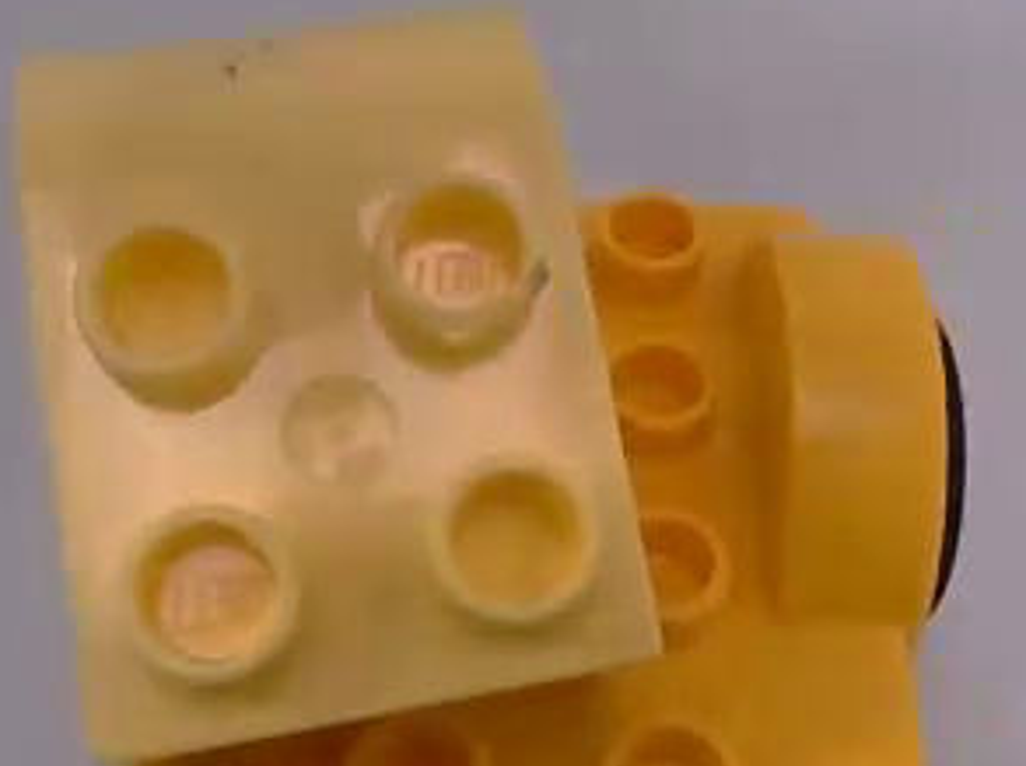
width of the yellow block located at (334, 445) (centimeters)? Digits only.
3.2
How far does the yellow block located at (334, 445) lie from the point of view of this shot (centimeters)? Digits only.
8.0
